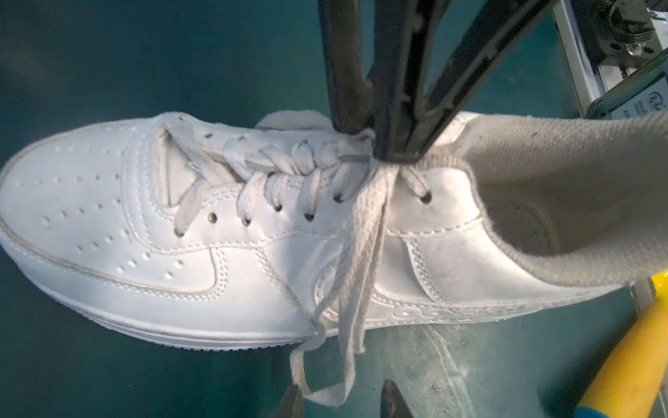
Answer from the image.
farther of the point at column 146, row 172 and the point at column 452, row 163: the point at column 146, row 172
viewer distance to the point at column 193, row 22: 22cm
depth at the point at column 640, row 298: 20cm
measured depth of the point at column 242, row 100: 20cm
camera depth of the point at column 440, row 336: 17cm
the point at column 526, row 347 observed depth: 18cm
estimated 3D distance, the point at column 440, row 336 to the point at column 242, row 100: 19cm
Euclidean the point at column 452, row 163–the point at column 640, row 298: 22cm
